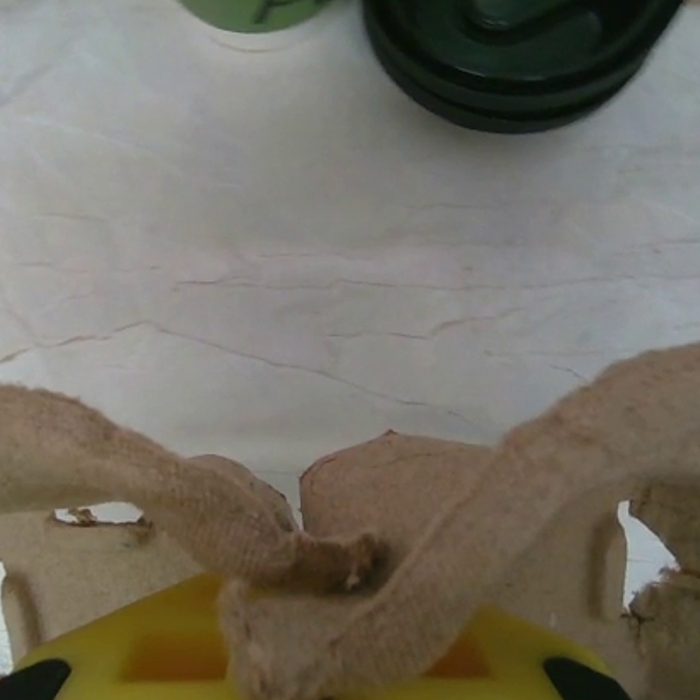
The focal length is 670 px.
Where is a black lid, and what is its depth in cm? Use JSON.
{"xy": [511, 24], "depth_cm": 20.0}
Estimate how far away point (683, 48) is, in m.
0.218
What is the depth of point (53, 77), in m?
0.227
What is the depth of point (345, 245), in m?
0.214
